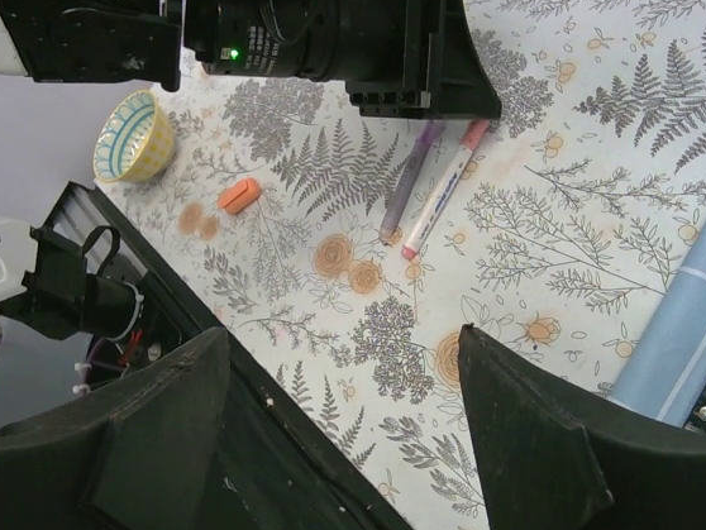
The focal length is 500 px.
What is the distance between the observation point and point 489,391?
11.6 centimetres

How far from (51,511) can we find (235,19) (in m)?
0.241

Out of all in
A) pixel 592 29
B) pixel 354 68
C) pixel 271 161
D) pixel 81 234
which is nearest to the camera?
pixel 354 68

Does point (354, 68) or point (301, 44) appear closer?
point (301, 44)

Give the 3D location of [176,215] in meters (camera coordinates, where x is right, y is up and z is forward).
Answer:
(-0.204, 0.057, 0.573)

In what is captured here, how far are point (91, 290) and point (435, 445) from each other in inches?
14.62

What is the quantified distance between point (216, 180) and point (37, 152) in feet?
1.108

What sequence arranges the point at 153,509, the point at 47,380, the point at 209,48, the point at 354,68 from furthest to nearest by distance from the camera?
the point at 47,380
the point at 354,68
the point at 209,48
the point at 153,509

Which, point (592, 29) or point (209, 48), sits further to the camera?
point (592, 29)

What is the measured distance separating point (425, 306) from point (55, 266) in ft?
1.126

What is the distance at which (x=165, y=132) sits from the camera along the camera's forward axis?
58.5 cm

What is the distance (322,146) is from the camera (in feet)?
1.569

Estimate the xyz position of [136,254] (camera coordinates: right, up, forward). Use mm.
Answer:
(-262, 12, 596)

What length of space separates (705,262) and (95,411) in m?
0.301

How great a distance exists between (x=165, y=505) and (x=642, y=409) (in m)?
0.257

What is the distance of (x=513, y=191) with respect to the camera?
35.5 cm

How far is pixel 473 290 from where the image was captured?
1.139 ft

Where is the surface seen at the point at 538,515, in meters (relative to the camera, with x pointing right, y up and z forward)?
(0.033, -0.044, 0.086)

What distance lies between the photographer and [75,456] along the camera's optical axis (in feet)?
0.214

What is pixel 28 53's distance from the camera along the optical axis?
0.231 m

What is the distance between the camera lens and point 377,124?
0.446 metres

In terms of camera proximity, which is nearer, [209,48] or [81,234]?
[209,48]

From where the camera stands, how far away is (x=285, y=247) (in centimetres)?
46.1
